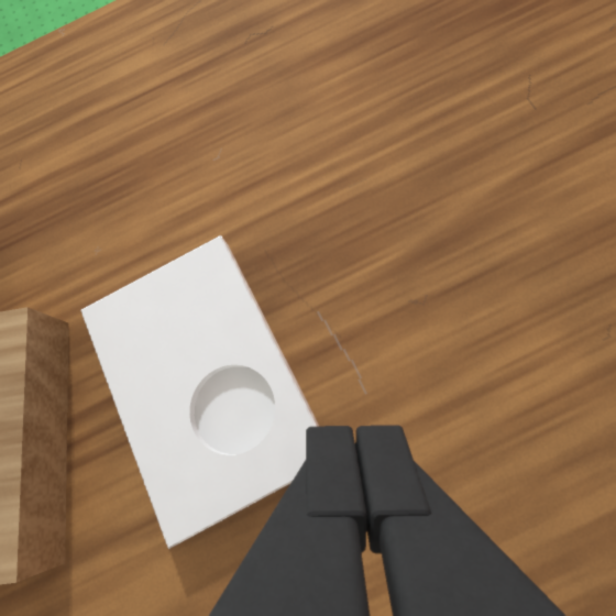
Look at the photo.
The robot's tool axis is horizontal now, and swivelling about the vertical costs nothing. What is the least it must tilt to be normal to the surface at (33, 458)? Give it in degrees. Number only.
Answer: 0
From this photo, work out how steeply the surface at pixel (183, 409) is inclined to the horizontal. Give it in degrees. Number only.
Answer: 1
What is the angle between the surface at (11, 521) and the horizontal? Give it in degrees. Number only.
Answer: 0
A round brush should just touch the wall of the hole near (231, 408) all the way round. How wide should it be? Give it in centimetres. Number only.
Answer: 3
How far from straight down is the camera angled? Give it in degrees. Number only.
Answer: 17
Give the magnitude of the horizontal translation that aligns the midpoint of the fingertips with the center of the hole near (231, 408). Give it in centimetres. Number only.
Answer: 4
